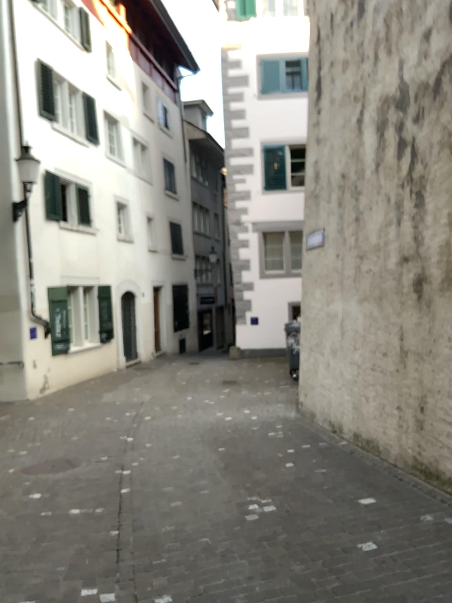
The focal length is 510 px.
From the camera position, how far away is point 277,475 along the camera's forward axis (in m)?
4.74

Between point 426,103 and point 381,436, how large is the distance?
9.82 feet

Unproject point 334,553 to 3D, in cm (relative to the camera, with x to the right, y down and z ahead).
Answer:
(66, 157, 310)

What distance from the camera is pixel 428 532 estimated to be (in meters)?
3.30

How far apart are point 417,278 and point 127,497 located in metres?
3.21

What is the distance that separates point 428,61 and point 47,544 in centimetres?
472

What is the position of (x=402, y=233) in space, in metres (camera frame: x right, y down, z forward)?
(1.57, -0.55, 4.51)

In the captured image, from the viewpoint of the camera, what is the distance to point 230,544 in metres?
3.36

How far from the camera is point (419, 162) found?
14.0ft

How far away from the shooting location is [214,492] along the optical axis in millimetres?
4465

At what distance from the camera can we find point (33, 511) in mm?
4344

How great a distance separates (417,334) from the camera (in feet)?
14.4

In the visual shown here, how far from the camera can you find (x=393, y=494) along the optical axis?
404 cm

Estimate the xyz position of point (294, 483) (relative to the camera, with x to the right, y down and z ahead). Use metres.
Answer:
(0.61, 1.66, 4.50)

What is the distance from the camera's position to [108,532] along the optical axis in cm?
376
